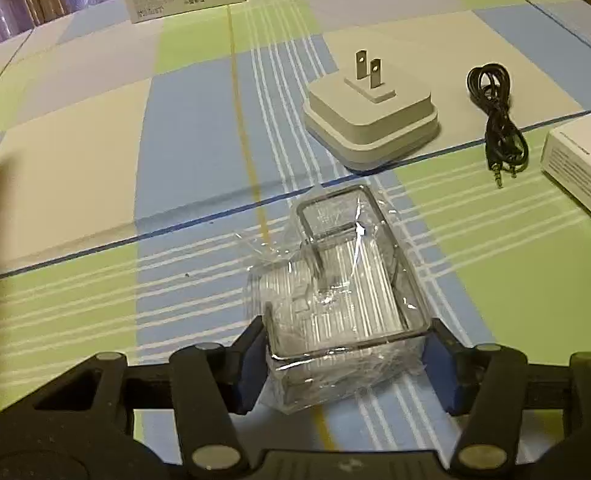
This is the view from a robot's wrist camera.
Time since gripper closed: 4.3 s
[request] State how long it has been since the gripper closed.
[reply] It has been 4.3 s since the gripper closed.
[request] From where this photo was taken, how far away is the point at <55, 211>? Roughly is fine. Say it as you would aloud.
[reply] twenty-six centimetres
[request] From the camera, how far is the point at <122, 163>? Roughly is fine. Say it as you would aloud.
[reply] twenty-eight centimetres
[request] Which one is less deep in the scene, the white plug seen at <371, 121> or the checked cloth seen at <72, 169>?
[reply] the white plug
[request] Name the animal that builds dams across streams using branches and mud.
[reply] The beaver builds dams across streams.
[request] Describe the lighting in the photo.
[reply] Bright and fairly even.
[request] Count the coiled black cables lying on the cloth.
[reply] There is one coiled black cable.
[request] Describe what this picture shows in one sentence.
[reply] A black gripper is positioned around a clear plastic-wrapped item on a blue, green and cream checked cloth, with a white plug adapter and a coiled black cable nearby.
